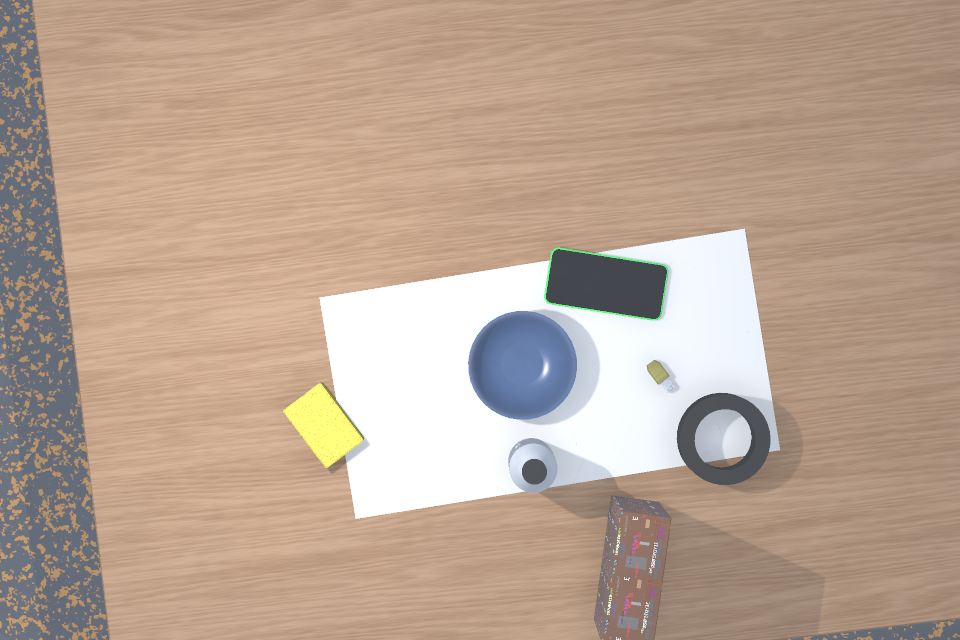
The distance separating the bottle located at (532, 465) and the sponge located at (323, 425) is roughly 0.30m.
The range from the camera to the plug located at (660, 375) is 3.09m.
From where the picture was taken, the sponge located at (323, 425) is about 3.07m away.
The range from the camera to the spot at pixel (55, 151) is 3.10m.
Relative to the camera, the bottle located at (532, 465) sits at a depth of 2.93m.
